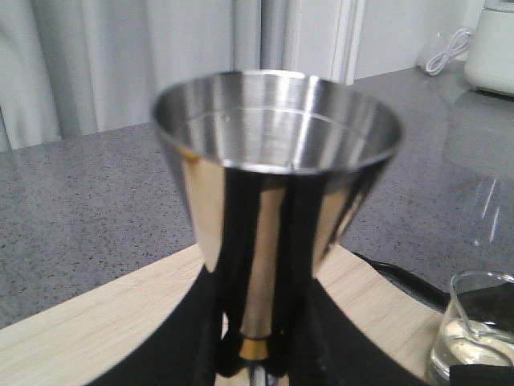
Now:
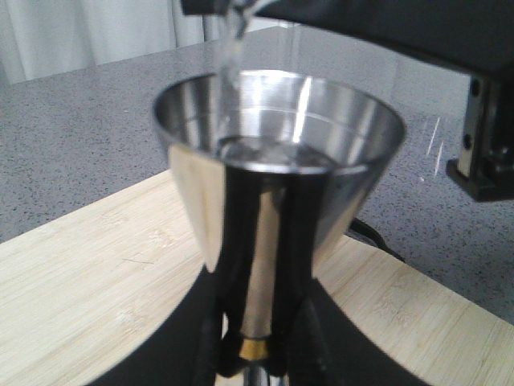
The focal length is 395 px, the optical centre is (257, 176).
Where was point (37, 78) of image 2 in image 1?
[108, 130]
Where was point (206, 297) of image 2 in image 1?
on the gripper
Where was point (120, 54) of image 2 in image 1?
hidden
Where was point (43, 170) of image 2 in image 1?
[116, 219]
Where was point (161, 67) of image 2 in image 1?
hidden
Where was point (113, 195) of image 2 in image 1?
[187, 249]
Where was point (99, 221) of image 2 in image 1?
[174, 276]
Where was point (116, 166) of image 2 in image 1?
[185, 218]
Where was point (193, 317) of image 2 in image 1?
on the gripper
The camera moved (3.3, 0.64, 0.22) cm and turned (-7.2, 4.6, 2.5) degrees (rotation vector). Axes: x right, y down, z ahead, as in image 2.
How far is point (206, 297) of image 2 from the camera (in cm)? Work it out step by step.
Match in image 1: it moves with the camera, so can't triangulate
Depth by eye: about 8.6 cm
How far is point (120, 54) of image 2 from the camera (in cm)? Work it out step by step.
Match in image 1: hidden, so can't triangulate
Depth by eye: about 62.5 cm
